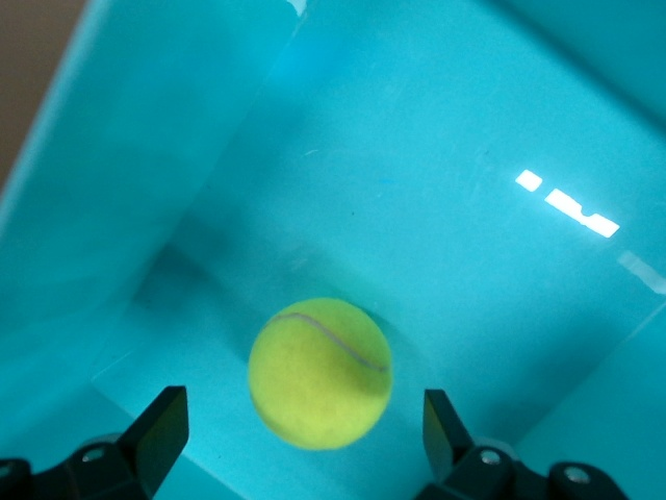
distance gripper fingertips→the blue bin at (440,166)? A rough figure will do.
roughly 12 cm

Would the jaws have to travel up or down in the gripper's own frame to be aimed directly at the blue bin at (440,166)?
up

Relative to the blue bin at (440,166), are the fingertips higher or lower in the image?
lower

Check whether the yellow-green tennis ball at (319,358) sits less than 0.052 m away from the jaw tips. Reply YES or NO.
YES

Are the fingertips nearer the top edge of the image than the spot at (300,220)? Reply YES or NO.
NO

